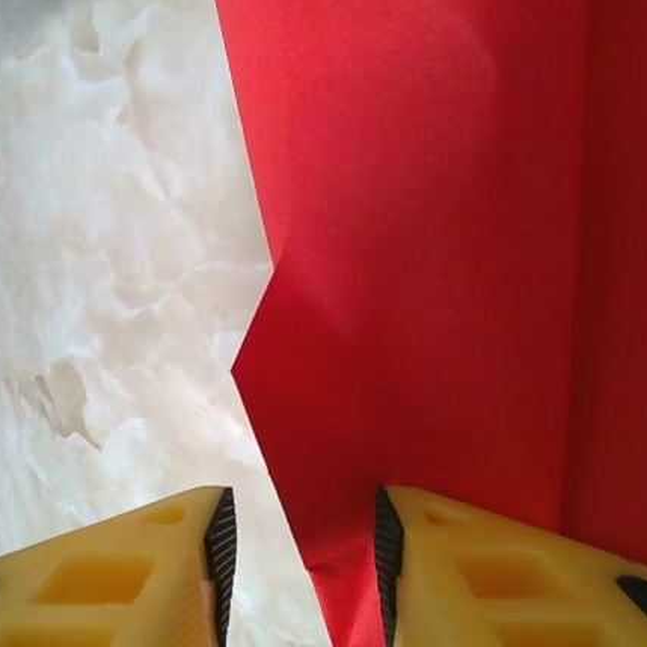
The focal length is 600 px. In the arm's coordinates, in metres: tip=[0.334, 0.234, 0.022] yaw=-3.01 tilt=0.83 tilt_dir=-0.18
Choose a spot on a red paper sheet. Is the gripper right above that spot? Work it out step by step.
Red paper sheet: pixel (418, 62)
Where the gripper would land: (325, 505)
Offset right in the picture ≈ 0.013 m
Offset up in the picture ≈ 0.067 m
Picture right, in the arm's axes = (cos(yaw), sin(yaw)) = (cos(-3.01), sin(-3.01)) = (-0.991, -0.131)
Picture up, in the arm's axes = (-sin(yaw), cos(yaw)) = (0.131, -0.991)
Move = offset right · picture right + offset up · picture up = 0.013 · (-0.991, -0.131) + 0.067 · (0.131, -0.991) = (-0.004, -0.068) m
Target = tip + move = (0.334, 0.234) + (-0.004, -0.068) = (0.330, 0.166) m
Length of the move = √((-0.004)² + (-0.068)²) = 0.068 m
Lined up (within 0.02 m)? 0.068 ≥ 0.02, so no
